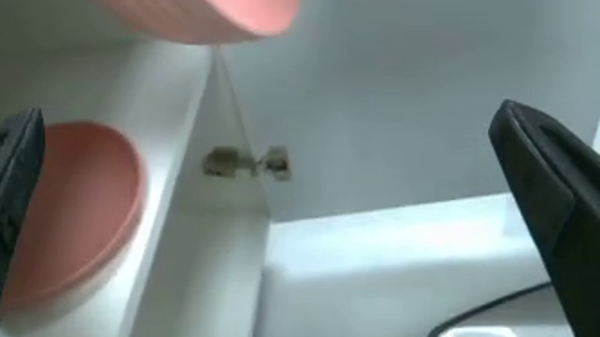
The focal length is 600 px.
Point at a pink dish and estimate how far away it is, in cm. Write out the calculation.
Location: (81, 217)
Edges: (59, 300), (104, 127)
Size in the image = √((104 − 59)² + (300 − 127)²) = 179 px
True size ≈ 14.1 cm
Depth = focal length × true size ÷ size in the image = 600 × 14.1 ÷ 179 = 47.3 cm
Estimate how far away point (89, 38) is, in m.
0.60
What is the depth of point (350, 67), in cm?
59.7
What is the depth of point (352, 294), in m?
0.84
